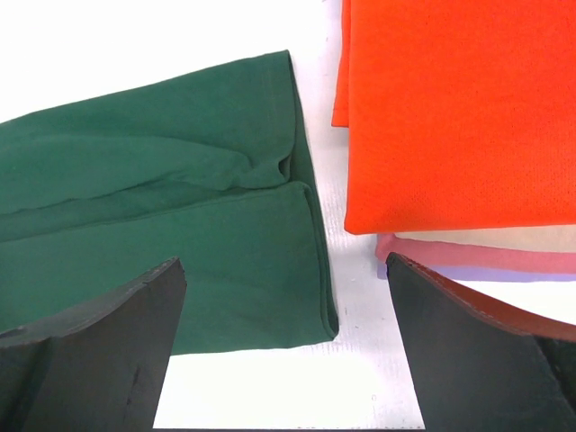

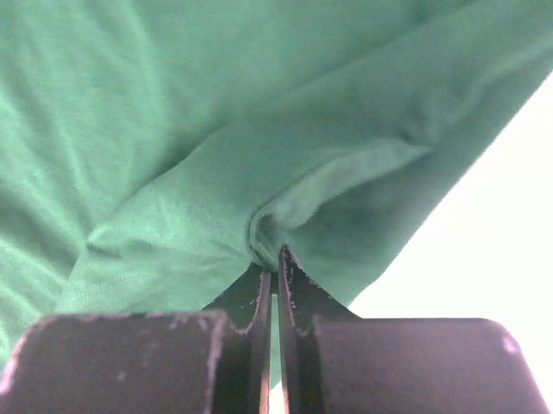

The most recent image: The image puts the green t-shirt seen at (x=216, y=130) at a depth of 16.3 cm.
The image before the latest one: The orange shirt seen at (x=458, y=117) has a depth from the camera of 17.1 cm.
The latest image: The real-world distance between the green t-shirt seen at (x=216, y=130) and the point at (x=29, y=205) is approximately 11.3 cm.
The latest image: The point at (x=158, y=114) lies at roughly 16.1 cm from the camera.
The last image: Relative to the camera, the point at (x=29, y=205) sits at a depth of 18.2 cm.
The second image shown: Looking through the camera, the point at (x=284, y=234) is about 16.4 cm away.
